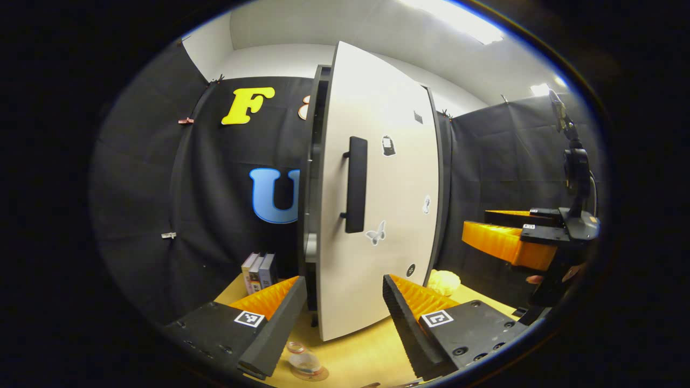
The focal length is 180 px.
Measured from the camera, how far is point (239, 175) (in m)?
0.77

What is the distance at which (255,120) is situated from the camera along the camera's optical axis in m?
0.79

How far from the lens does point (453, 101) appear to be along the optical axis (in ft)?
3.99

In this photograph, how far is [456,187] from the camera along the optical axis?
105.8 cm

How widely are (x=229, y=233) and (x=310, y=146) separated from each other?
29.06 inches

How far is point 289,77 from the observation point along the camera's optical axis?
86.1cm

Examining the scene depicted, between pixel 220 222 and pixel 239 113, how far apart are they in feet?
2.30

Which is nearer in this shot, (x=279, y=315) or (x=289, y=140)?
(x=279, y=315)

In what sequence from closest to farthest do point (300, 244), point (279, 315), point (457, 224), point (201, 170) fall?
point (279, 315)
point (300, 244)
point (201, 170)
point (457, 224)

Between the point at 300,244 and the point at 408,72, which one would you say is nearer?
the point at 300,244

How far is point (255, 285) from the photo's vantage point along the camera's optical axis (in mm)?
437

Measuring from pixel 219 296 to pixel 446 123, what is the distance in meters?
1.92

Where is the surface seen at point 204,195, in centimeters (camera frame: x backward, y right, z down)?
(-70.9, -75.2, -0.8)

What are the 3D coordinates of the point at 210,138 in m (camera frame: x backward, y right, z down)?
(-0.707, -0.751, -0.375)

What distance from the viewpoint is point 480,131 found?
0.87 meters

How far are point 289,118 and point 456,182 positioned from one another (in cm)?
121.3

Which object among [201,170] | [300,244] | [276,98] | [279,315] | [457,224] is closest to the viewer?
[279,315]

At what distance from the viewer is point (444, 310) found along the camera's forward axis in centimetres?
6.4

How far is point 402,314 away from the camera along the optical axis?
0.250ft

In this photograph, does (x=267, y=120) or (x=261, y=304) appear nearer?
(x=261, y=304)

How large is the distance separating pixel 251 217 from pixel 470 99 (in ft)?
8.11

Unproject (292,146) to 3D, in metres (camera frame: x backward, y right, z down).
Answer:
(-0.838, -0.262, -0.298)

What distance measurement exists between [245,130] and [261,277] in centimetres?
82.3
